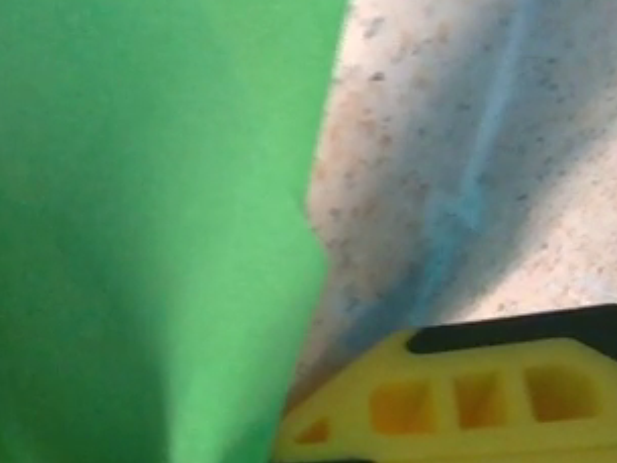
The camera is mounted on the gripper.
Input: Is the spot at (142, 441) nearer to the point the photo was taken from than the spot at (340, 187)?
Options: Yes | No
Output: Yes
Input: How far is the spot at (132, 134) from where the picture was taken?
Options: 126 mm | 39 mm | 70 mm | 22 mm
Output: 70 mm
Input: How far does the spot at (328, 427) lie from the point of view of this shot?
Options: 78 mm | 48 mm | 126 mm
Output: 126 mm
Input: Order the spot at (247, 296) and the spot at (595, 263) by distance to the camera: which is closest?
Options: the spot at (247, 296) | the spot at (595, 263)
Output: the spot at (247, 296)
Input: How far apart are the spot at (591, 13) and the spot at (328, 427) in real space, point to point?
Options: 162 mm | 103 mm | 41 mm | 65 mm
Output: 103 mm
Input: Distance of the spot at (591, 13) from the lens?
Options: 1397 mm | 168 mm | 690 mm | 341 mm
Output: 168 mm
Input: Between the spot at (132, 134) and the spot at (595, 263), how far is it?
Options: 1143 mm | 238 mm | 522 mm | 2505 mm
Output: 238 mm
